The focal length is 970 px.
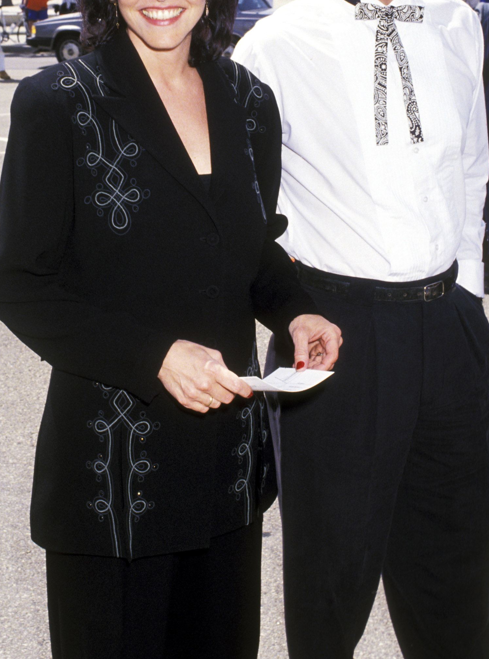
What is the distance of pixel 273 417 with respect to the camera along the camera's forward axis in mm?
2337

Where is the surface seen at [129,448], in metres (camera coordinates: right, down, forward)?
(-0.22, 0.23, 1.86)

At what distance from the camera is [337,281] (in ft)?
7.25

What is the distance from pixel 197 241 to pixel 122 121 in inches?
10.4

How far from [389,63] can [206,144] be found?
0.54 metres

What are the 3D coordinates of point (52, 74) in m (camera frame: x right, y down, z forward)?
(-0.36, -0.48, 1.77)

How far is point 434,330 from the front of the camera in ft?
7.29

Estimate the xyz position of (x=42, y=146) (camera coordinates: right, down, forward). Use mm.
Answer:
(-360, -327, 1701)

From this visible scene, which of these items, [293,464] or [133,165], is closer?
[133,165]

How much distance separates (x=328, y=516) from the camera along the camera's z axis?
2.28 metres

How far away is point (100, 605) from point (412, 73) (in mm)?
1346

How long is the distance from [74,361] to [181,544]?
17.0 inches

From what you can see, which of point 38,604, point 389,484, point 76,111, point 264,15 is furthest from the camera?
point 264,15

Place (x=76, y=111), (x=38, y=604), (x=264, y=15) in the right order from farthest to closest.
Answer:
(x=264, y=15)
(x=38, y=604)
(x=76, y=111)

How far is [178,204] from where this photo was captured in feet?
5.93

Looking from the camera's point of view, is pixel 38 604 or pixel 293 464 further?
pixel 38 604

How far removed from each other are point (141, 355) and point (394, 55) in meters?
0.97

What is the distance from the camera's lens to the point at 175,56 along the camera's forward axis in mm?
1948

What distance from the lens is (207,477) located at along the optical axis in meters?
1.93

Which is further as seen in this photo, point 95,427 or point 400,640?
point 400,640

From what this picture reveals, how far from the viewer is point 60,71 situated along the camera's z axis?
1787mm

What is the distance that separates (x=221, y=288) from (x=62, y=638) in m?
0.75

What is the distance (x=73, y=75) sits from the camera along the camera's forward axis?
5.84 ft
